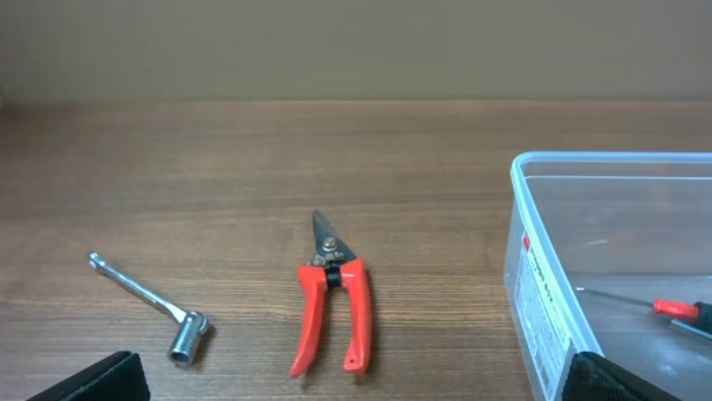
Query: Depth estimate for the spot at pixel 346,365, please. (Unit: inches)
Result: 10.5
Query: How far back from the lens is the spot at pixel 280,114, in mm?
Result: 590
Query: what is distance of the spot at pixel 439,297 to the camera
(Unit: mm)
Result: 322
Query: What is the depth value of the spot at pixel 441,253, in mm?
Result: 361
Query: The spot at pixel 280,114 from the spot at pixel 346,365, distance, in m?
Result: 0.398
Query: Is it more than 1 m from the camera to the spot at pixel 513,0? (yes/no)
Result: No.
